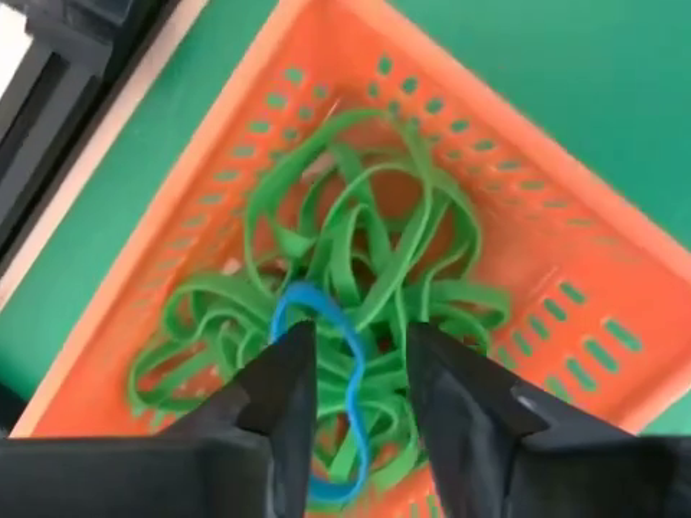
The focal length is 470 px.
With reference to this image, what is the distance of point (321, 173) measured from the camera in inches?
5.29

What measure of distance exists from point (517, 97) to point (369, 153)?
0.156ft

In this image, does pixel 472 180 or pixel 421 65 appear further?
pixel 472 180

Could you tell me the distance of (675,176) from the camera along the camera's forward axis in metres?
0.143

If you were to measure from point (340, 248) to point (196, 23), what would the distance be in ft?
0.270

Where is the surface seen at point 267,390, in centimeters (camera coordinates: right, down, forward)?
(-1.2, 2.0, 7.0)

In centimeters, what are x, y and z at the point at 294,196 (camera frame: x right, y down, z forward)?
(-1.5, -1.8, 13.6)

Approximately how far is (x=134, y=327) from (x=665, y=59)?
166 millimetres

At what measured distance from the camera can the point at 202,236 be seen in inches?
4.82

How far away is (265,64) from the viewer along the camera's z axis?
0.285ft

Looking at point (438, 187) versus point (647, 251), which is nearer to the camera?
point (647, 251)

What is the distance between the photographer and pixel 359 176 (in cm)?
12.9

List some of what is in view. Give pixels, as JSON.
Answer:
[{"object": "blue rubber band", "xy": [336, 377]}]

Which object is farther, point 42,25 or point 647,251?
point 42,25

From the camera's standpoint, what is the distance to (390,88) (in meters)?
0.109

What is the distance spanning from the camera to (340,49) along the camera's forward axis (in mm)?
103

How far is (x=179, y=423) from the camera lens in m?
0.061
